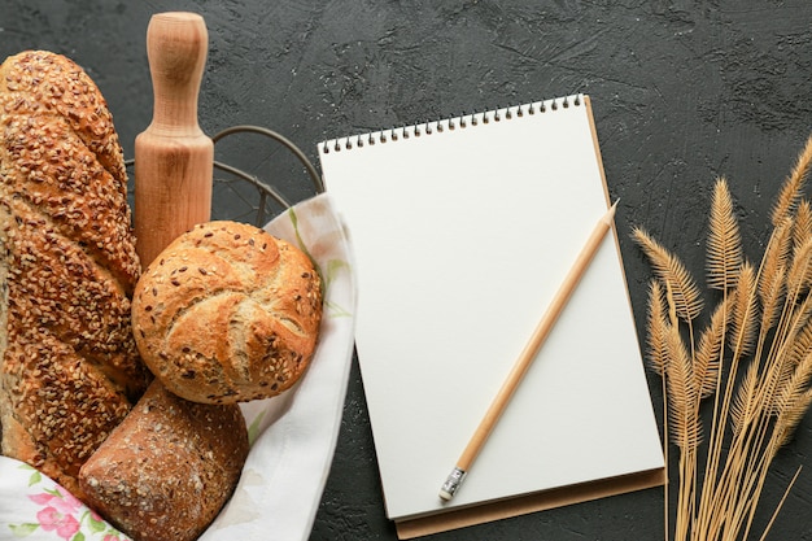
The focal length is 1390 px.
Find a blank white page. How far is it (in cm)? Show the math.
Location: (487, 301)
Opposite edges: (448, 122), (529, 492)
Size in pixels = √((529 - 448)² + (492 - 122)²) = 379 px
Physical size ≈ 21.1 cm
Depth = focal length · physical size / size in pixels = 1390 · 21.1 / 379 = 77.4 cm
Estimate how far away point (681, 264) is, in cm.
80.4
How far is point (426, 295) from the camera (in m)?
0.77
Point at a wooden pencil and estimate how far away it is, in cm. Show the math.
Location: (525, 357)
Opposite edges: (442, 497), (616, 201)
Size in pixels = √((616 - 442)² + (497 - 201)²) = 343 px
Physical size ≈ 18.9 cm
Depth = focal length · physical size / size in pixels = 1390 · 18.9 / 343 = 76.6 cm
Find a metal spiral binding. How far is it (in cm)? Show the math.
Location: (449, 125)
Opposite edges: (319, 148), (581, 99)
Size in pixels = √((581 - 319)² + (148 - 99)²) = 267 px
Physical size ≈ 14.9 cm
Depth = focal length · physical size / size in pixels = 1390 · 14.9 / 267 = 77.6 cm
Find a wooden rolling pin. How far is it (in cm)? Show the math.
Location: (171, 136)
Opposite edges: (145, 266), (179, 12)
Size in pixels = √((179 - 145)² + (266 - 12)²) = 256 px
Physical size ≈ 12.3 cm
Depth = focal length · physical size / size in pixels = 1390 · 12.3 / 256 = 66.8 cm
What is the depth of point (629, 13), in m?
0.81
